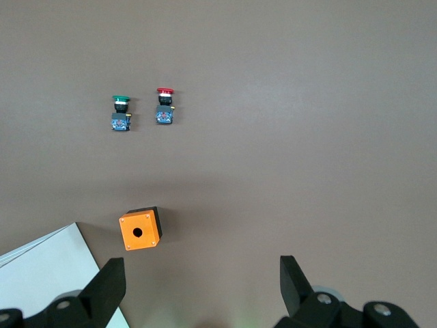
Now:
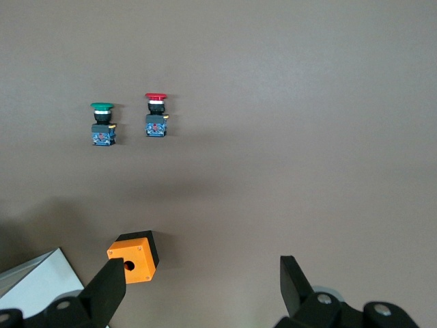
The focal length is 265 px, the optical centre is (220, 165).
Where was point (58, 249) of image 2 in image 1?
[74, 223]
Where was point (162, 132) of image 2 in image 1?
[169, 120]
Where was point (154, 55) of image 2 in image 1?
[165, 59]
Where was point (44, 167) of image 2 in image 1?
[67, 150]
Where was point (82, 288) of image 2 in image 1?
[92, 259]
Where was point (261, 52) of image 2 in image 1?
[249, 58]
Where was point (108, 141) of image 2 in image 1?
[124, 127]
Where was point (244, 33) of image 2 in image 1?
[236, 43]
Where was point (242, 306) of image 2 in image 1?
[234, 277]
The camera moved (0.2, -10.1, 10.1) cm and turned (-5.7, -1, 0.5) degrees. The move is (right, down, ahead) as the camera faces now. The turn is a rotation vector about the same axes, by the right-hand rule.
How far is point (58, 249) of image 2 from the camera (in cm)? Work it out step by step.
In image 1: (74, 223)
Lens distortion: small
Corrected for the turn = (74, 223) rotated by (5.7, 1, -0.5) degrees = (83, 197)
Disparity in y = 197 − 249 = -52 px
Pixels from centre = 197 − 165 = 32 px
Depth = (focal length × move down − pixels from centre × move ahead) ÷ disparity = (265 × (-10.1) − 32 × 10.1) ÷ (-52) = (-2676.5 − 323.2) ÷ (-52) = -2999.7 ÷ (-52) = 57.7 cm
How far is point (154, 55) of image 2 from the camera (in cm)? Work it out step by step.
In image 1: (165, 59)
Lens distortion: small
Corrected for the turn = (165, 59) rotated by (5.7, 1, -0.5) degrees = (166, 28)
Disparity in y = 28 − 55 = -27 px
Pixels from centre = 28 − 165 = -137 px
Depth = (focal length × move down − pixels from centre × move ahead) ÷ disparity = (265 × (-10.1) − (-137) × 10.1) ÷ (-27) = (-2676.5 − (-1383.7)) ÷ (-27) = -1292.8 ÷ (-27) = 47.9 cm
